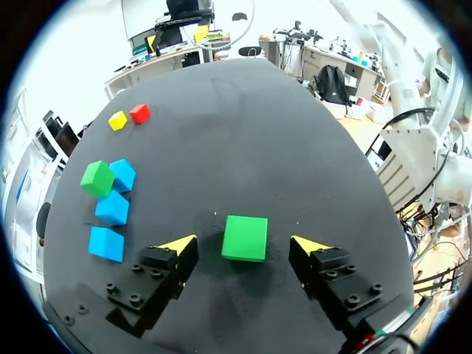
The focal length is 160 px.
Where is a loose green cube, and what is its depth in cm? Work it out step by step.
Position in the image: (245, 237)
Edge pixels: (223, 236), (267, 240)
Size in the image = sqrt((267 - 223)^2 + (240 - 236)^2) = 44 px
Actual size ≈ 3.0 cm
Distance from the camera = focal length * actual size / size in the image = 160 * 3.0 / 44 = 10.9 cm
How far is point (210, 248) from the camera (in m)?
0.126
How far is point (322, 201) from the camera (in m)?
0.146
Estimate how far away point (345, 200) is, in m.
0.145
